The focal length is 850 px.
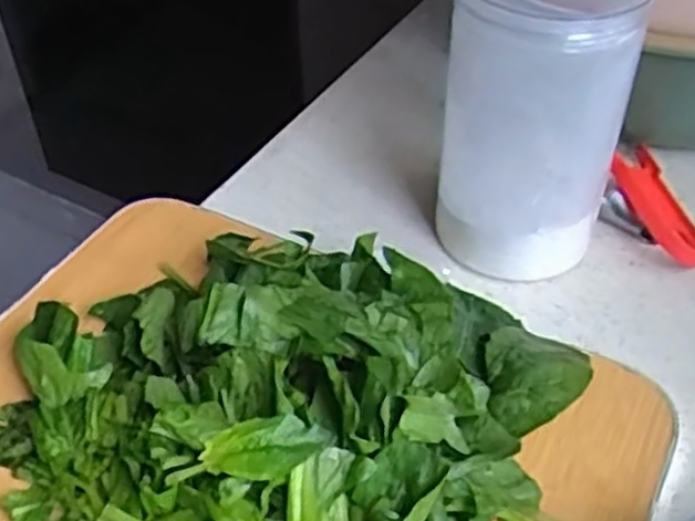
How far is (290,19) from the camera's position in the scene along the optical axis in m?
1.17

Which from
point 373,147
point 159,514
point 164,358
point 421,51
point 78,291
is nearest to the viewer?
point 159,514

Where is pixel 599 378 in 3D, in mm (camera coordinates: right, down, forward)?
(110, 52, 379)

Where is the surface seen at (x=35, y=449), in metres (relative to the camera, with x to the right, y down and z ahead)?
(-0.125, 0.076, 0.340)

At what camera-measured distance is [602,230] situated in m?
0.47

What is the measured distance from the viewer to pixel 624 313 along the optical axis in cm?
43.1

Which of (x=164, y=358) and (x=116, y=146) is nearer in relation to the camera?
(x=164, y=358)

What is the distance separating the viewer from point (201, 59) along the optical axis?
1331 millimetres

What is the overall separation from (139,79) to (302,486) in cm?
123.6

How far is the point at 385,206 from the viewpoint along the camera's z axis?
0.49 metres

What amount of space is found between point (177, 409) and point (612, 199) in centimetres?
28.0

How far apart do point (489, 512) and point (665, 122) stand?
11.38 inches

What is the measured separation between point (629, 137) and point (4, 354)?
371mm

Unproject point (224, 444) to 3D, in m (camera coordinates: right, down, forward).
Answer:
(-0.044, 0.065, 0.301)

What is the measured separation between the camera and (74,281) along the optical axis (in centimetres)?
42.5

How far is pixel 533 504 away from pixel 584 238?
0.514ft

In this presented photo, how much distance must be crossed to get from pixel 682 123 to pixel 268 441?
335 mm

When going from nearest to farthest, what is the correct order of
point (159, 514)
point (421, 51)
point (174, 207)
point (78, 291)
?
1. point (159, 514)
2. point (78, 291)
3. point (174, 207)
4. point (421, 51)

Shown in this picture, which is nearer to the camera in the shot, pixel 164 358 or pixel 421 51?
pixel 164 358

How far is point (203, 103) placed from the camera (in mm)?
1406

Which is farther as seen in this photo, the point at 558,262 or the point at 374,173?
the point at 374,173

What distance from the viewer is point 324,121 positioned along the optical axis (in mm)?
556

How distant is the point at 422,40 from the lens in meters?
0.64
